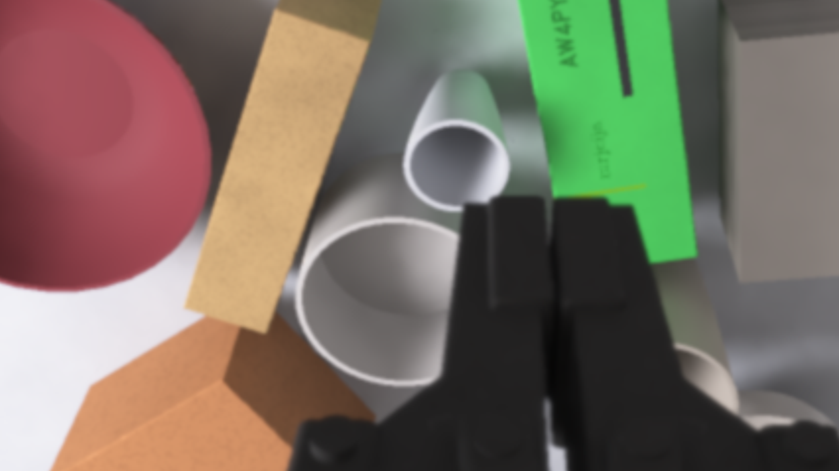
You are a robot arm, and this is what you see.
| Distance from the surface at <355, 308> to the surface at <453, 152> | 11.8 centimetres |
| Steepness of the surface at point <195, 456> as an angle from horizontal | 0° |
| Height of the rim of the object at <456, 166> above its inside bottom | 6.8 centimetres |
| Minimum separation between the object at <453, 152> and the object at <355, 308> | 1.5 centimetres |
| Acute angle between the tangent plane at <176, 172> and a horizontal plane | 51° |
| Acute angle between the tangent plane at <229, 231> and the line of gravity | 90° |
